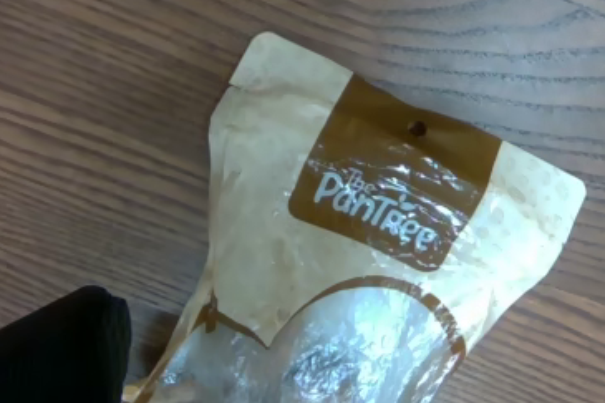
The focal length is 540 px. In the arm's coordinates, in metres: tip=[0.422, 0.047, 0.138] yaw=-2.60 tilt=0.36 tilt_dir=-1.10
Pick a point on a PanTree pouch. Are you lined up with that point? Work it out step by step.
PanTree pouch: at (378, 211)
Going straight down, the gripper lands at: (369, 184)
Offset right in the image ~ 0.004 m
Offset up in the image ~ -0.011 m
Image right, in the arm's axes = (cos(yaw), sin(yaw)) = (cos(-2.60), sin(-2.60)) = (-0.857, -0.516)
Image up, in the arm's axes = (-sin(yaw), cos(yaw)) = (0.516, -0.857)
Move = offset right * image right + offset up * image up = 0.004 * (-0.857, -0.516) + (-0.011) * (0.516, -0.857) = (-0.009, 0.007) m
Goal = tip + move = (0.422, 0.047) + (-0.009, 0.007) = (0.413, 0.054) m
Distance to move = sqrt((-0.009)**2 + 0.007**2) = 0.011 m
Lined up (within 0.02 m)? 0.011 < 0.02, so yes
